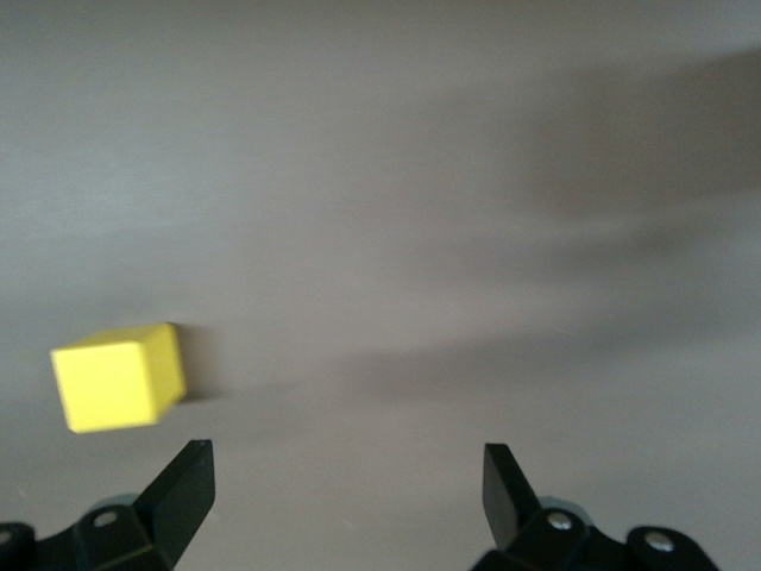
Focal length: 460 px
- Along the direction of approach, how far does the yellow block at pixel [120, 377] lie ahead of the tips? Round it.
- about 10 centimetres
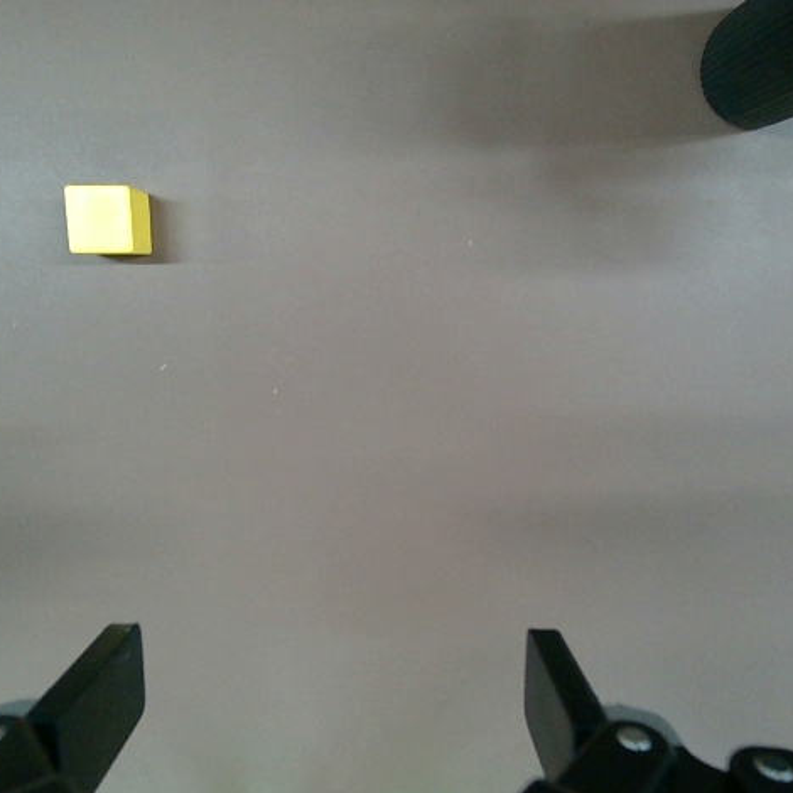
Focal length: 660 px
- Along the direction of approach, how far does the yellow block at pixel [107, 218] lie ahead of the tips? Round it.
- about 35 centimetres
